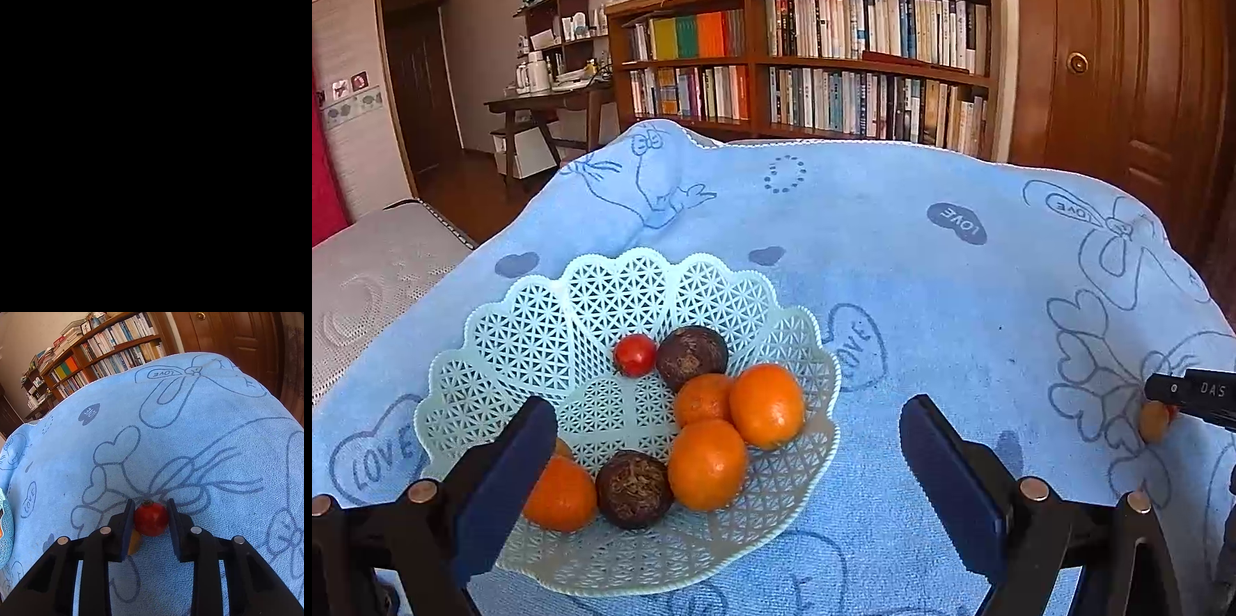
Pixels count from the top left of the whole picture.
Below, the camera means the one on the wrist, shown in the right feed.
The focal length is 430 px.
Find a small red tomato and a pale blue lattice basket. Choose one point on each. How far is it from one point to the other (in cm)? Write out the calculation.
Small red tomato: pixel (635, 354), depth ~ 25.3 cm
Pale blue lattice basket: pixel (590, 312), depth ~ 27.8 cm
Offset across the image ~ 4.3 cm
Depth offset = 27.8 - 25.3 = 2.5 cm
Straight-line distance = sqrt(offset across the image**2 + depth offset**2) = sqrt(4.3**2 + 2.5**2) = 5.0 cm
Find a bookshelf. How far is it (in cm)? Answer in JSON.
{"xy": [800, 55], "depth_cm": 129.4}
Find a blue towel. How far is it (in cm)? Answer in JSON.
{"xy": [938, 312], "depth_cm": 29.3}
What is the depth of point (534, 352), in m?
0.25
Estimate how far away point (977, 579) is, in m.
0.14
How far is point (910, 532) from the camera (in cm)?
16.7
